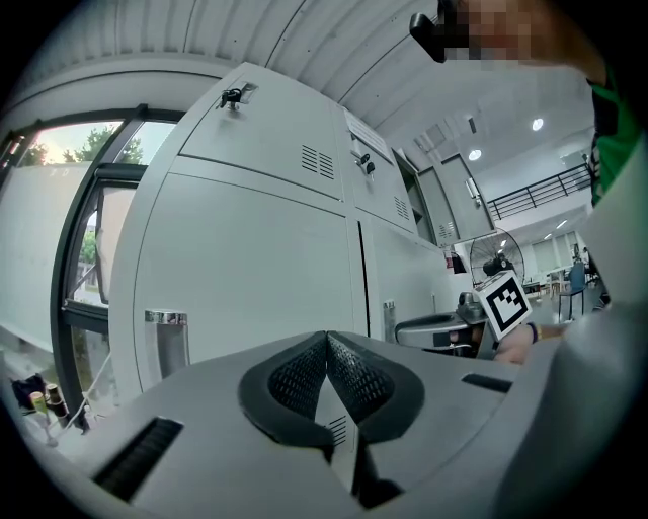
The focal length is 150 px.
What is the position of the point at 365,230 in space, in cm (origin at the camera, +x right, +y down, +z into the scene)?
(7.8, -5.1, 28.3)

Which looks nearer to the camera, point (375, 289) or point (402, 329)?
point (402, 329)

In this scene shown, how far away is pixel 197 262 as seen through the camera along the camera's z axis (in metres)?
0.13

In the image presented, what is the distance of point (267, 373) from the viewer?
5.3 centimetres

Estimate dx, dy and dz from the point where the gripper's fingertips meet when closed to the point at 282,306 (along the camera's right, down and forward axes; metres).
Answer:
(-0.054, 0.002, 0.057)

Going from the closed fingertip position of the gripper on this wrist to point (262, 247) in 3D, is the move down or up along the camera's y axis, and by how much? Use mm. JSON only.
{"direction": "up", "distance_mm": 65}

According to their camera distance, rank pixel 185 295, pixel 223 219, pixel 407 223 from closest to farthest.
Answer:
pixel 185 295, pixel 223 219, pixel 407 223

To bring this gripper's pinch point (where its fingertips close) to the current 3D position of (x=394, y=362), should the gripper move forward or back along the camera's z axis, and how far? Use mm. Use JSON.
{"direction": "back", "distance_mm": 51}

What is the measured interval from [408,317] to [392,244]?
0.17 m

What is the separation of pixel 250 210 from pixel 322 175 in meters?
0.15

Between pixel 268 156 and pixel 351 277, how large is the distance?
22.6 centimetres

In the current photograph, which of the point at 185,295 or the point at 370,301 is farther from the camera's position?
the point at 370,301

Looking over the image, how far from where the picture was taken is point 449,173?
555 millimetres

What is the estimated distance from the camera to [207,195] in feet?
0.47

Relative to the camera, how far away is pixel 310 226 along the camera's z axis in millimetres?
214

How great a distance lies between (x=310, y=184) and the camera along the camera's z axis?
23.2cm

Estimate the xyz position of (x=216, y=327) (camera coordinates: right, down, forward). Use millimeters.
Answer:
(-104, 68, 123)

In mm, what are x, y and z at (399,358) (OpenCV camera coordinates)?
(36, 48, 61)

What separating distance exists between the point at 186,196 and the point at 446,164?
947mm

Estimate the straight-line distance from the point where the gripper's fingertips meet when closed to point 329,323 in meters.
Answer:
0.09

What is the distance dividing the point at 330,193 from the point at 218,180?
0.17 m

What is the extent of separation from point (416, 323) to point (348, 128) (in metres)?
0.52

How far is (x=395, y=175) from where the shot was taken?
46.2 centimetres

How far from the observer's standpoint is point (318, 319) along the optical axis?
18.7 centimetres

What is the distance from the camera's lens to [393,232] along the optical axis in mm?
346

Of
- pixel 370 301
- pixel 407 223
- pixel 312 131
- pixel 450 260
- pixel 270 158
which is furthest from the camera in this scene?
pixel 450 260

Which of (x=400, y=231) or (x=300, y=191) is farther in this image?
(x=400, y=231)
